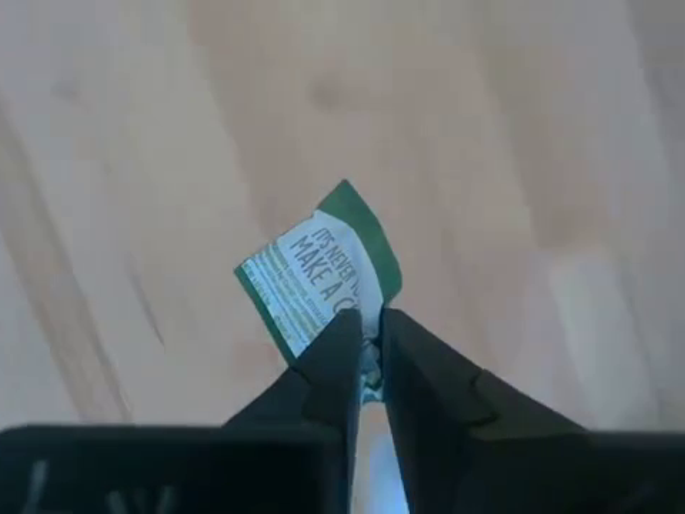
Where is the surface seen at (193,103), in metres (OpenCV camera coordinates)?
(-0.073, -0.075, 0.222)

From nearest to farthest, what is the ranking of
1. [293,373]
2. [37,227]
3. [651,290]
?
[293,373] < [37,227] < [651,290]

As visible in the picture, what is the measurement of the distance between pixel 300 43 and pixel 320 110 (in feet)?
0.111

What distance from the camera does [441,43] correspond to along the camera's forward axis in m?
0.241

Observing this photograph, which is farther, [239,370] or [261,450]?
[239,370]

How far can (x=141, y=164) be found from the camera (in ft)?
0.724

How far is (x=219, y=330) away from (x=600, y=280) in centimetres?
21.3

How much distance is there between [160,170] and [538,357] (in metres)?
0.227

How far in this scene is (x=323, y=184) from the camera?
0.777 ft

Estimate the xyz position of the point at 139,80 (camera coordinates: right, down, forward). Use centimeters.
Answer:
(-9.7, -8.4, 21.7)

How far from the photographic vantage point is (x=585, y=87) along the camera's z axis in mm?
258

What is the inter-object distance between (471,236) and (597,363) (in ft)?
0.355

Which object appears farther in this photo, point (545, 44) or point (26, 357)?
point (545, 44)

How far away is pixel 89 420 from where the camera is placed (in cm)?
22.7

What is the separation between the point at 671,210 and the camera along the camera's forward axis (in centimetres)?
27.4

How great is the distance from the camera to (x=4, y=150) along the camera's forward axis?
0.209 metres

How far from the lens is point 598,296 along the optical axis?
0.270m

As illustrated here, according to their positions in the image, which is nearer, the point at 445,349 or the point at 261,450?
the point at 261,450

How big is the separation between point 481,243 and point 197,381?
0.545 feet

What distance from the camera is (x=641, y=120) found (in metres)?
0.265

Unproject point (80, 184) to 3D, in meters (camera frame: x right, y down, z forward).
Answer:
(-0.125, -0.035, 0.216)

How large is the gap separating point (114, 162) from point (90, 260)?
49 millimetres

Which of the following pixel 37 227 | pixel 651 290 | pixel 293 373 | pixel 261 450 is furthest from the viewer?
pixel 651 290
